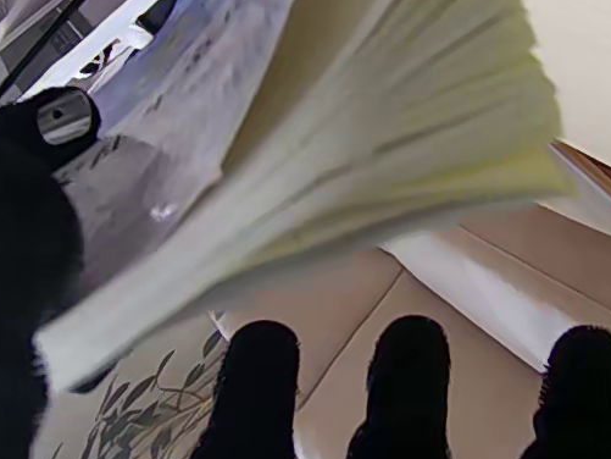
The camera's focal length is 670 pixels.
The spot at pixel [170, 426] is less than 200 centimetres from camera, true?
Yes.

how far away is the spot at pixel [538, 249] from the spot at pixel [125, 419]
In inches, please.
21.1 inches.

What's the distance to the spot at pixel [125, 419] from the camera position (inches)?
33.5 inches.

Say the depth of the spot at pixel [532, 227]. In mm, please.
628 millimetres.

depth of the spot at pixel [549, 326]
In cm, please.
57.5 centimetres.

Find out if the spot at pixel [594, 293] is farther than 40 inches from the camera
No.

